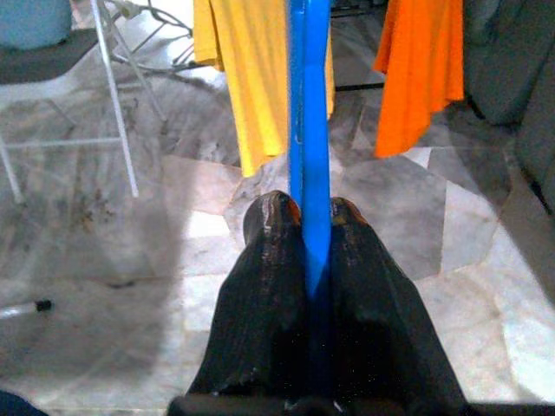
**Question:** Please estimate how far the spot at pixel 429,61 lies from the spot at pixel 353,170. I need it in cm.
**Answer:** 38.5 centimetres

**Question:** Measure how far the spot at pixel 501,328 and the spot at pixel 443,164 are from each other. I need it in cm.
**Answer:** 49.3 centimetres

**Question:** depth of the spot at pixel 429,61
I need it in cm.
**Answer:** 76.9 centimetres

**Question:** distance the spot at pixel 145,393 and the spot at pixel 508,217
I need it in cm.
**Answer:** 98.3 centimetres

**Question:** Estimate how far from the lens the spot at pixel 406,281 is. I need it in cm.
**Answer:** 6.7 centimetres

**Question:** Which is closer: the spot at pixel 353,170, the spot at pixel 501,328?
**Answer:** The spot at pixel 501,328

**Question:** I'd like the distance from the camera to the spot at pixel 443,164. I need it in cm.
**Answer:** 105.7 centimetres

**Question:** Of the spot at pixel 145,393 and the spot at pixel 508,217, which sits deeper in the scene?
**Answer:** The spot at pixel 508,217

